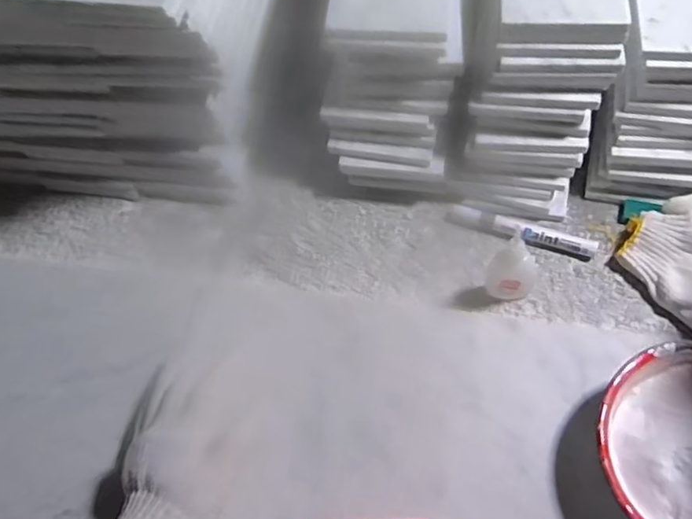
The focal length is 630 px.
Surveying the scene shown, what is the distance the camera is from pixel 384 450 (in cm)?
50.6

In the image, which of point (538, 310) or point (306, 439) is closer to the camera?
point (306, 439)

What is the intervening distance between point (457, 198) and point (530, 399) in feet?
0.721

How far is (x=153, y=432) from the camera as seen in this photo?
47.6cm

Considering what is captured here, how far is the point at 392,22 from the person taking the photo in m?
0.532

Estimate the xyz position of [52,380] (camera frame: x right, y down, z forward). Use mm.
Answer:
(-263, 112, 586)

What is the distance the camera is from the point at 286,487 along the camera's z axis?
497mm

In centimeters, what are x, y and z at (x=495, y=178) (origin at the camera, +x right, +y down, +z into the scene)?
(14.7, -7.8, 60.4)

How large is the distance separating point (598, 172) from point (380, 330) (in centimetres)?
26.7

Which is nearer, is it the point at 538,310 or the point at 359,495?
the point at 359,495

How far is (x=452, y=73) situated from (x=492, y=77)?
0.127ft

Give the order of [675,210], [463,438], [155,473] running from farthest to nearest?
1. [675,210]
2. [463,438]
3. [155,473]

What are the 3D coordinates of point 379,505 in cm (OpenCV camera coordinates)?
(2.7, 19.5, 48.5)

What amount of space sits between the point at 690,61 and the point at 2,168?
65.5cm

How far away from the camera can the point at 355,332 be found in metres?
0.572

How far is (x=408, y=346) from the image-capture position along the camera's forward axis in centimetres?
56.1

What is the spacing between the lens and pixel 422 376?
1.779 ft

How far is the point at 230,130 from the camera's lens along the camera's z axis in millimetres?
633

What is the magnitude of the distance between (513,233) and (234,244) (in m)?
0.274

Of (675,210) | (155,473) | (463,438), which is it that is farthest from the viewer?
(675,210)

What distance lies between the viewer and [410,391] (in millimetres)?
535

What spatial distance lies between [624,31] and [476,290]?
0.252 metres

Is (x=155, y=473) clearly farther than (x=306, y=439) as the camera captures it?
No
